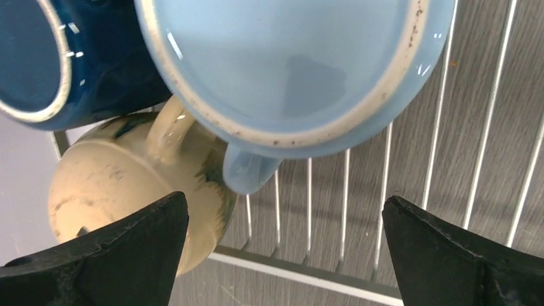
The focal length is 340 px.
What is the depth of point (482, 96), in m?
0.20
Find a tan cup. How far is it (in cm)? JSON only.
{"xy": [151, 154], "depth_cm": 16.5}
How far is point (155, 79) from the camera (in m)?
0.18
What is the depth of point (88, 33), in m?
0.14
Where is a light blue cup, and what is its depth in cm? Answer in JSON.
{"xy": [294, 53], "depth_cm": 10.0}
